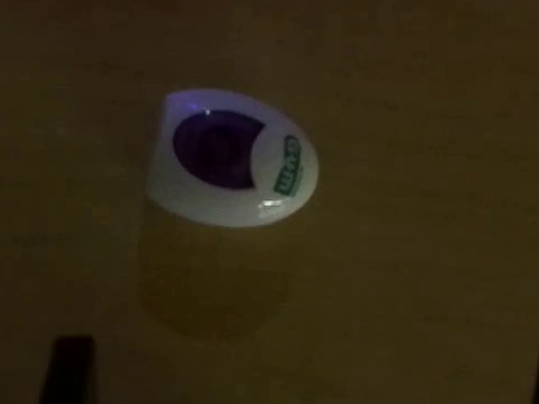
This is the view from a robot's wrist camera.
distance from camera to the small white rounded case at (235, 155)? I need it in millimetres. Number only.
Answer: 238
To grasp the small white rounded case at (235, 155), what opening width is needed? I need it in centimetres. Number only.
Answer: 5.1
